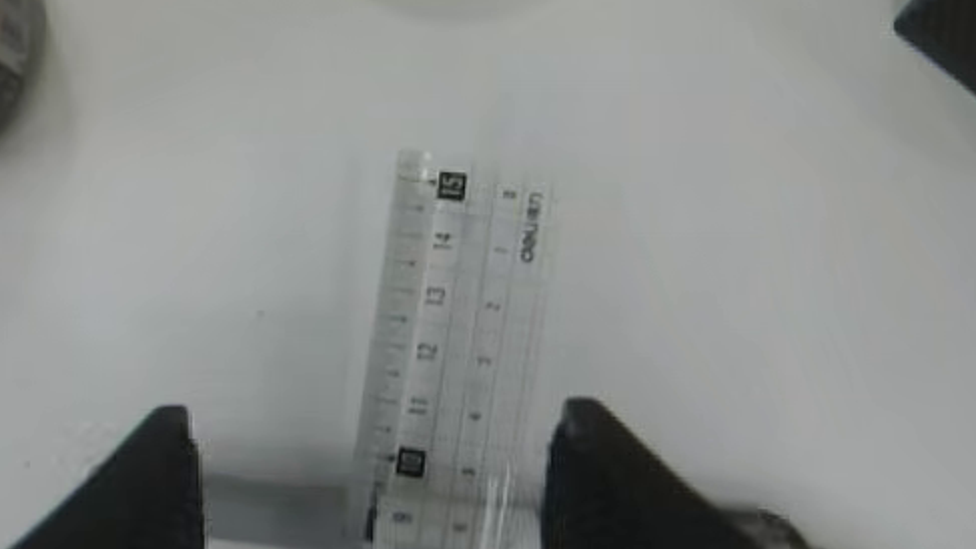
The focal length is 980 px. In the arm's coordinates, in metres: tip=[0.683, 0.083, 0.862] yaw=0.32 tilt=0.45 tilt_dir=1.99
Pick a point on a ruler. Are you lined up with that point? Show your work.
Ruler: at (441, 527)
Going straight down, the gripper lands at: (379, 365)
Offset right in the image ~ 0.010 m
Offset up in the image ~ -0.029 m
Image right, in the arm's axes = (cos(yaw), sin(yaw)) = (cos(0.32), sin(0.32)) = (0.949, 0.315)
Image up, in the arm's axes = (-sin(yaw), cos(yaw)) = (-0.315, 0.949)
Move = offset right * image right + offset up * image up = 0.010 * (0.949, 0.315) + (-0.029) * (-0.315, 0.949) = (0.019, -0.024) m
Goal = tip + move = (0.683, 0.083) + (0.019, -0.024) = (0.702, 0.059) m
Length of the move = sqrt(0.019**2 + (-0.024)**2) = 0.031 m
Lined up (within 0.02 m)? 0.031 >= 0.02, so no
